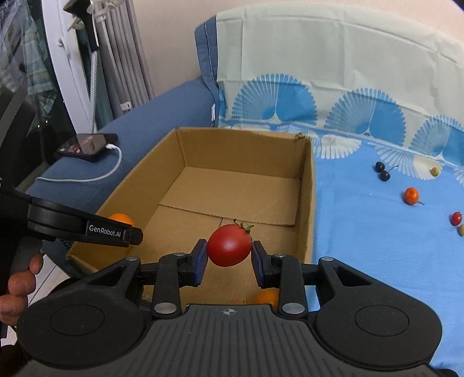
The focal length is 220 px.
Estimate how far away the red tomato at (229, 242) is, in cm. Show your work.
Real span ≈ 2.8 cm
Edge pixels: (229, 224), (229, 266)
Span in the image = 266 - 224 = 42 px
Distance from the camera = focal length · real span / span in the image = 220 · 2.8 / 42 = 14.7 cm
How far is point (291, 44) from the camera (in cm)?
50.8
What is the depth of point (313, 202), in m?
0.252
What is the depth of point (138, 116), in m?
0.481
